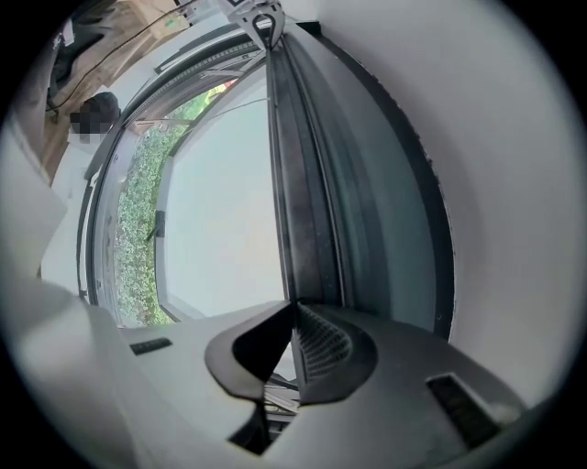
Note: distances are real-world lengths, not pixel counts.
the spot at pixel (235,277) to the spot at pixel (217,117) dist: 59.3 centimetres.
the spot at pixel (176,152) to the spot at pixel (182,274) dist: 65.3 centimetres.
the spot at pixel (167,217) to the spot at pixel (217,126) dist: 45.7 centimetres.
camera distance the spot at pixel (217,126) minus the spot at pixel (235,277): 13.2 centimetres.
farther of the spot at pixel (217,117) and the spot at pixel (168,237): The spot at pixel (168,237).
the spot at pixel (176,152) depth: 55.7 centimetres.
